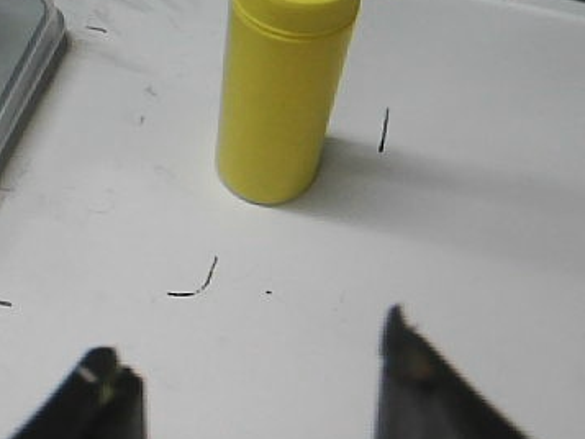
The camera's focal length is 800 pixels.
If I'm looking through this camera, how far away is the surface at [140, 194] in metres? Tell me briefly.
About 0.479 metres.

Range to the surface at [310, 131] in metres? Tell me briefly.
Looks like 0.435 metres.

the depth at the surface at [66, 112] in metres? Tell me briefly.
Roughly 0.504 metres from the viewpoint.

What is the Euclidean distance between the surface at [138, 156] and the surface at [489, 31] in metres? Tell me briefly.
Close to 0.276 metres.

